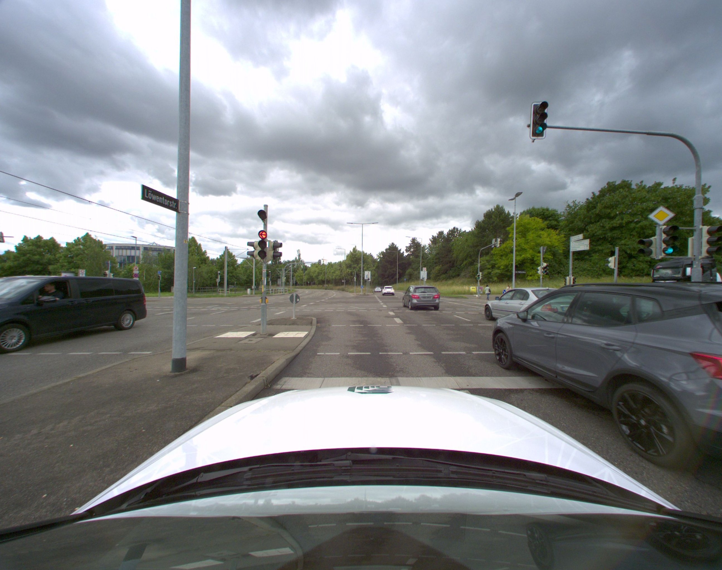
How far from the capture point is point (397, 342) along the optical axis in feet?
23.3

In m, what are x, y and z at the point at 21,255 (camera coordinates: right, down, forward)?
(-65.10, -5.26, 50.99)

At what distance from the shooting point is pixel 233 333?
27.8 feet

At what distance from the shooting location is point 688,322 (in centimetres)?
217

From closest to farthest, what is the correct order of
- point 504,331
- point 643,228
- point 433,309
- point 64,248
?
point 504,331 < point 433,309 < point 643,228 < point 64,248

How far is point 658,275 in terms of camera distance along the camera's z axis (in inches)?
912

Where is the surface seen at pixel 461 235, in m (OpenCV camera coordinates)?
(23.86, -11.76, 67.67)

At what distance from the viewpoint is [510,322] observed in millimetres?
4645

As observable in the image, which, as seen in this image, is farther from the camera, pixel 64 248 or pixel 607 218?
pixel 64 248

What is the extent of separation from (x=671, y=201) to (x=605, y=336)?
58291mm

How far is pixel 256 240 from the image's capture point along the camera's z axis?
8.03 meters

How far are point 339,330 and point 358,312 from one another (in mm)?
5774

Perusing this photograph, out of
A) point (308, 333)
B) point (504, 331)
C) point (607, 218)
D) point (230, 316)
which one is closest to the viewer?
point (504, 331)

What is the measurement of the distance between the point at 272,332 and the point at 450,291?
118 feet

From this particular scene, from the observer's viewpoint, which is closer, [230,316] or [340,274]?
[230,316]

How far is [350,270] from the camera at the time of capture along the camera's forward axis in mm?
60347

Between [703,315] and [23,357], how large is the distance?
428 inches

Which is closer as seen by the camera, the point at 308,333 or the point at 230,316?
the point at 308,333

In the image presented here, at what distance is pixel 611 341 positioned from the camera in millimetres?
2664

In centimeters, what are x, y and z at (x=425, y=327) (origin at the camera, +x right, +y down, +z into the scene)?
(208, 152, 939)

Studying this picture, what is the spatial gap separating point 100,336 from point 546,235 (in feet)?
169

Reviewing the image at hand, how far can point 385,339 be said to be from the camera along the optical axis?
7365 mm

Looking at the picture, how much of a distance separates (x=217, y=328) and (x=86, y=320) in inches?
137
